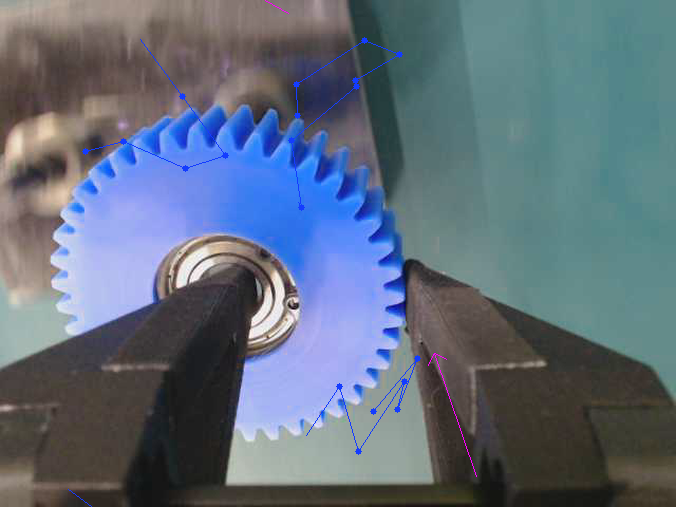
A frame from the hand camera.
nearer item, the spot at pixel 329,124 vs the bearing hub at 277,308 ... bearing hub at 277,308
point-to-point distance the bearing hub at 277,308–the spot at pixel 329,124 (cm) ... 9.4
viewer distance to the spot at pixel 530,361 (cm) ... 9.3
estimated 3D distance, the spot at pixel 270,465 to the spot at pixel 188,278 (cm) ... 17.9
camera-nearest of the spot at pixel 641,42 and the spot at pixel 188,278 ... spot at pixel 188,278
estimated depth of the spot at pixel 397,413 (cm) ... 29.9
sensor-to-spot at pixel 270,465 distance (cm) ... 31.3
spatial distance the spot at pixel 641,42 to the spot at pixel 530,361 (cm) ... 18.5
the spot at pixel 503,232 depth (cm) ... 26.4
